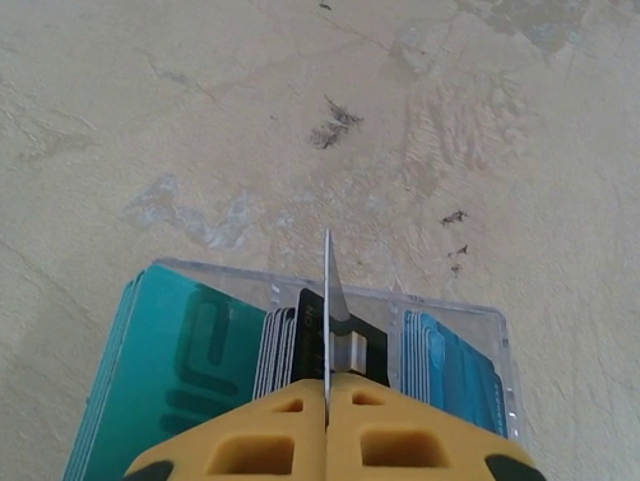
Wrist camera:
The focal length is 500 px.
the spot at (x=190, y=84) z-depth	26.2 centimeters.
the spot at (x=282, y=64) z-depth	26.9 centimeters.
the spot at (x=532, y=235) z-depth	21.3 centimeters.
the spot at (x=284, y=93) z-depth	25.7 centimeters.
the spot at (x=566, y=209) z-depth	22.0 centimeters.
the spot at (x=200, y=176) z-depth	23.0 centimeters.
